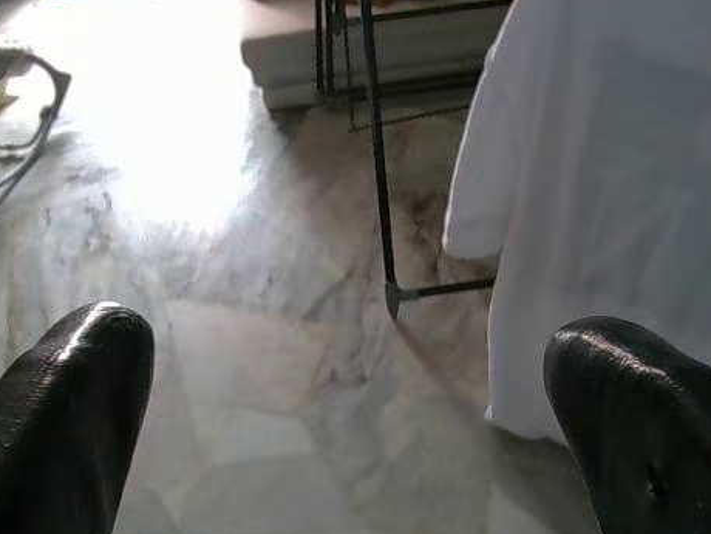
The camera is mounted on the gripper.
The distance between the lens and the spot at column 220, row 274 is 48.4 in.
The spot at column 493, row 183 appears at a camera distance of 27.8 in.
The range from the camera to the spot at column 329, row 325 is 44.0 in.
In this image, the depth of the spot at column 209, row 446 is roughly 37.0 in.
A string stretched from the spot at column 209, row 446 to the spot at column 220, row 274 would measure 15.5 in.
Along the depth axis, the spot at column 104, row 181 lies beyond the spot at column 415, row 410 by 20.8 in.
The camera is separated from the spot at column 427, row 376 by 40.3 in.
